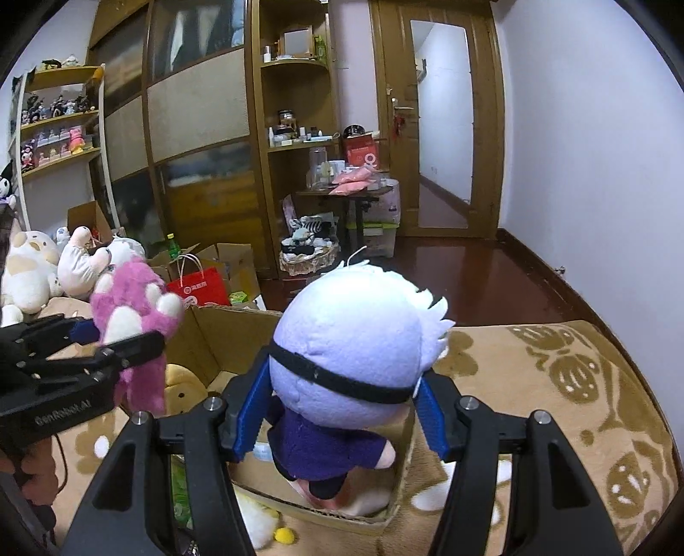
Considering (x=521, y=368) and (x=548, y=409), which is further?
(x=521, y=368)

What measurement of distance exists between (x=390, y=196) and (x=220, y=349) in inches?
49.29

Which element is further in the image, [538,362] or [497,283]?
[497,283]

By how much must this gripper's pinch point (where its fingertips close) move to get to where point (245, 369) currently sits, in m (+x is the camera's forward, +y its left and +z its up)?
(0.161, 0.116, -0.065)

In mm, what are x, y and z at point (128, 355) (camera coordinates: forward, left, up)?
(116, 127, -43)

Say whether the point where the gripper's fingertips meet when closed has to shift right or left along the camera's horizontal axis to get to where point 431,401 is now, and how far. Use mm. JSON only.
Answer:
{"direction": "right", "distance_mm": 29}

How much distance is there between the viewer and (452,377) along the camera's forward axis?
27.3cm

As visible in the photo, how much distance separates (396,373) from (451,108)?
1928 mm

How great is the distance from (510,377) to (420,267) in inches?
50.56

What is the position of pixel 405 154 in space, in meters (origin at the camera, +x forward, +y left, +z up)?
(1.555, -0.424, 0.856)

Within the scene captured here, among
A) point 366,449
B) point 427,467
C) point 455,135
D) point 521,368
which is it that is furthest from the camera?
point 455,135

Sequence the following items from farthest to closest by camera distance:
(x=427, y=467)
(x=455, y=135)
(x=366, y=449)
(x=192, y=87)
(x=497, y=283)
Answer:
(x=455, y=135), (x=497, y=283), (x=192, y=87), (x=427, y=467), (x=366, y=449)

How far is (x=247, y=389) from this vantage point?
0.269 ft

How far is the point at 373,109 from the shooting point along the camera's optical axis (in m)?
1.419

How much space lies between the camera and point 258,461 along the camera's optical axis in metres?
0.203

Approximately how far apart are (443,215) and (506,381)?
1760mm

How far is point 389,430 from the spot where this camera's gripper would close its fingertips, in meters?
0.153

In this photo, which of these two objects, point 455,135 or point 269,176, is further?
point 455,135

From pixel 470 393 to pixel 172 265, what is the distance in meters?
1.139

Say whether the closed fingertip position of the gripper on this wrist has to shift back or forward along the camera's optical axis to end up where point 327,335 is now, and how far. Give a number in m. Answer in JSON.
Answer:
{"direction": "back", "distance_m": 0.044}

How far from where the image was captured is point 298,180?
1.336 m

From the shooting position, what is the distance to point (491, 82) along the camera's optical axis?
1.195m

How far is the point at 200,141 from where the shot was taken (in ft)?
3.417

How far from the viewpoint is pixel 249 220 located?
4.255 feet

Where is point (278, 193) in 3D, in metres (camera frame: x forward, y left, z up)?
(1.225, 0.308, 0.447)

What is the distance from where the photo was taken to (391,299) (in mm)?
92

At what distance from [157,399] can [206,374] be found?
160 millimetres
